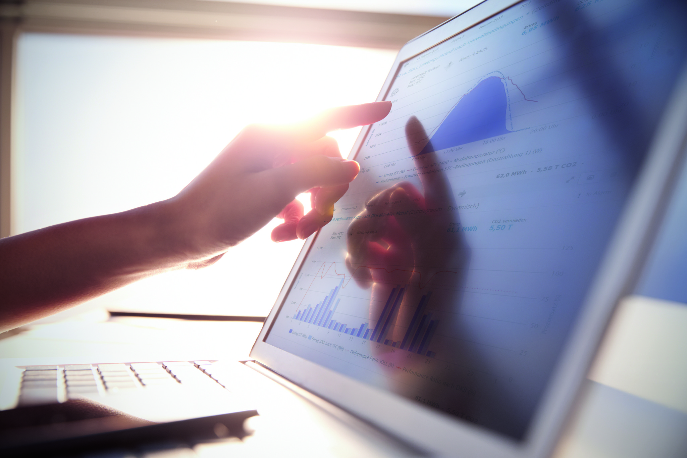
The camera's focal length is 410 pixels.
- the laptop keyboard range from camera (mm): 275
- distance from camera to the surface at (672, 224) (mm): 182
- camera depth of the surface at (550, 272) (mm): 211
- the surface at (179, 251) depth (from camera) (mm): 302
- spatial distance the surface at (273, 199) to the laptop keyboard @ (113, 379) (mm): 161
